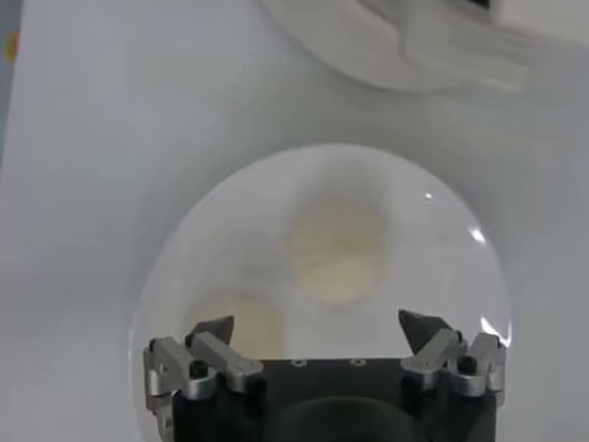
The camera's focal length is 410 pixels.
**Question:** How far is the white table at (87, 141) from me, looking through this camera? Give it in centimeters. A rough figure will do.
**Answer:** 29 centimeters

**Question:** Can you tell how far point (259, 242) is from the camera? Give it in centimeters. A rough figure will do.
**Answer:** 31 centimeters

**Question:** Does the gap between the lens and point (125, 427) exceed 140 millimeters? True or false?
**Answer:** true

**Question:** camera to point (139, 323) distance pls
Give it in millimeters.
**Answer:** 277 millimeters

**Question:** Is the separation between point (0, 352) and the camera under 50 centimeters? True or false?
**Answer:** true

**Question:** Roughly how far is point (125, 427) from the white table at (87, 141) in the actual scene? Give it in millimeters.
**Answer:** 204 millimeters

